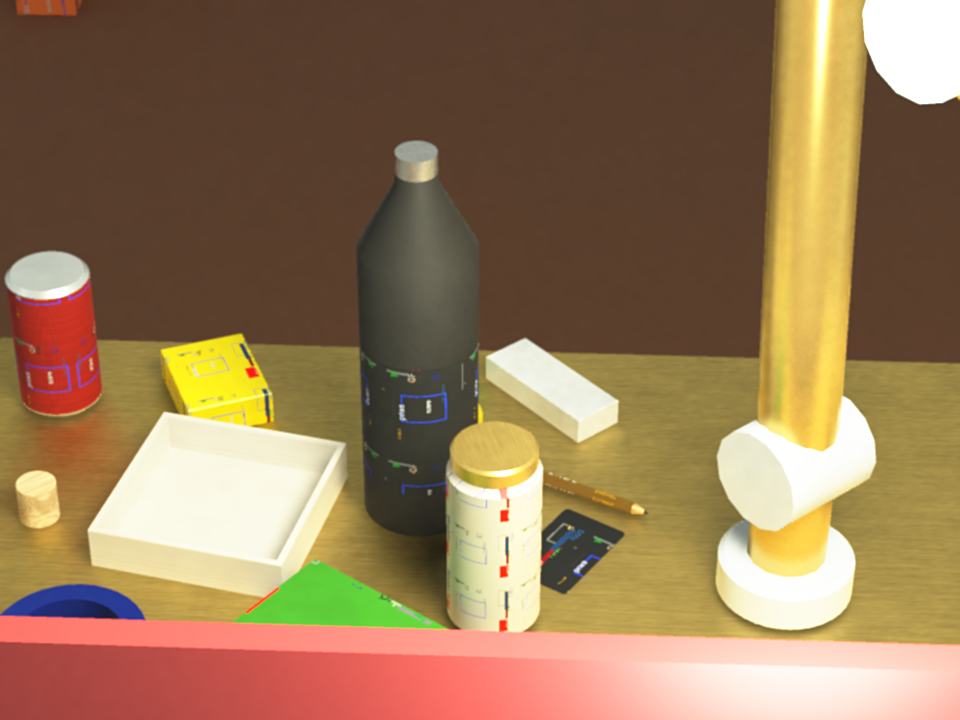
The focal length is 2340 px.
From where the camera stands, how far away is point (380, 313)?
166.8 cm

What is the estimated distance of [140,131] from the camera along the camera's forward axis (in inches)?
163.45

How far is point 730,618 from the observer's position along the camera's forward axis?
1.700m

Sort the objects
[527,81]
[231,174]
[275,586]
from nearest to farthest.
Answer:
[275,586]
[231,174]
[527,81]

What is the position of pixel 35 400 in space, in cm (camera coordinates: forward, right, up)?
(188.8, -35.9, -3.3)

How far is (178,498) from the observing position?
180.7cm

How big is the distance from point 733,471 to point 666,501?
0.541ft

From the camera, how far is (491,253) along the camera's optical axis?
12.557 feet

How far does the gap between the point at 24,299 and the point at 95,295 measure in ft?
6.267

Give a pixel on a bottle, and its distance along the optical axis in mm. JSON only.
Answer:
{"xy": [415, 344], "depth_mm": 1673}

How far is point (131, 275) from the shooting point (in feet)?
12.370

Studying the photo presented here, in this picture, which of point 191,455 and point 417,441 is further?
point 191,455

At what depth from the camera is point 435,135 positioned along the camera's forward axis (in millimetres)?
4143

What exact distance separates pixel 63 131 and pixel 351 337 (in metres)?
0.837

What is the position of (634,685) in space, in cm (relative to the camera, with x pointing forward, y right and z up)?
(121.8, 8.0, -17.0)

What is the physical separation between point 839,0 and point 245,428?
0.628m

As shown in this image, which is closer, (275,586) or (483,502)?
(483,502)

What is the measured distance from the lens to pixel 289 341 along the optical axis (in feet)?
11.875

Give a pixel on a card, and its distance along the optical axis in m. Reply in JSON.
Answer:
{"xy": [573, 549], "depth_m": 1.762}
